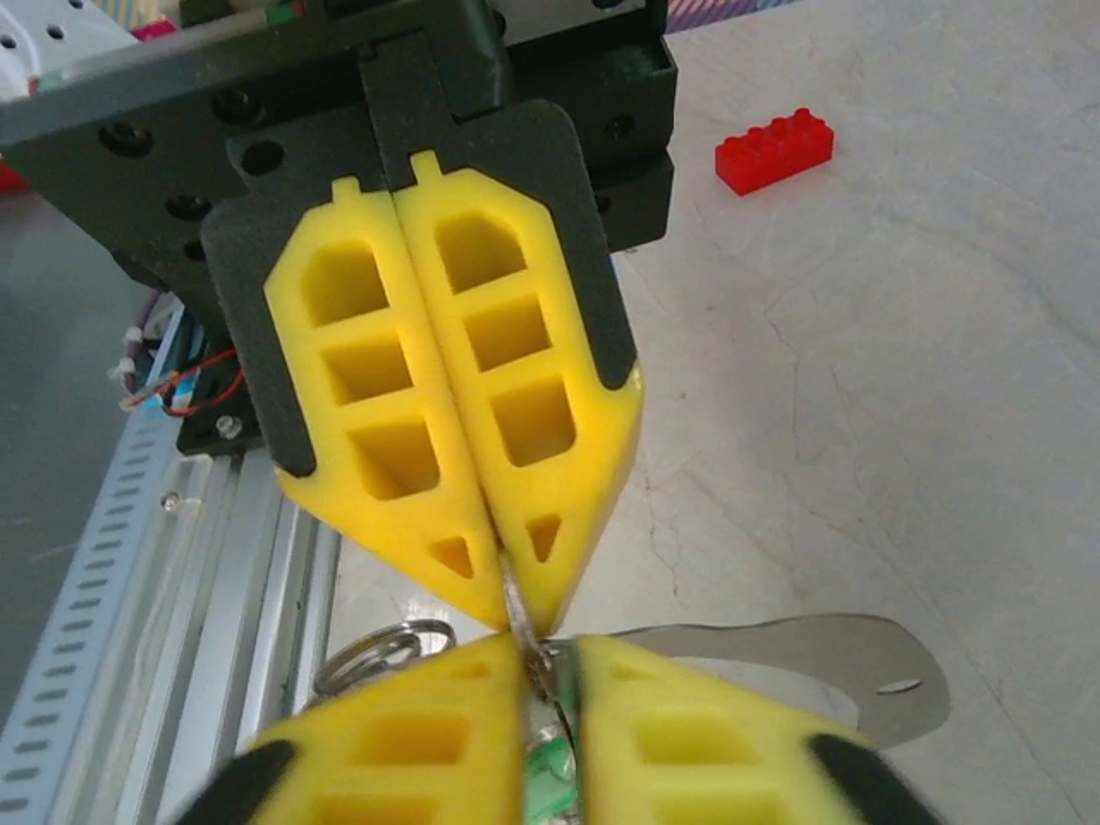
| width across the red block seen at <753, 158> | 3 cm |
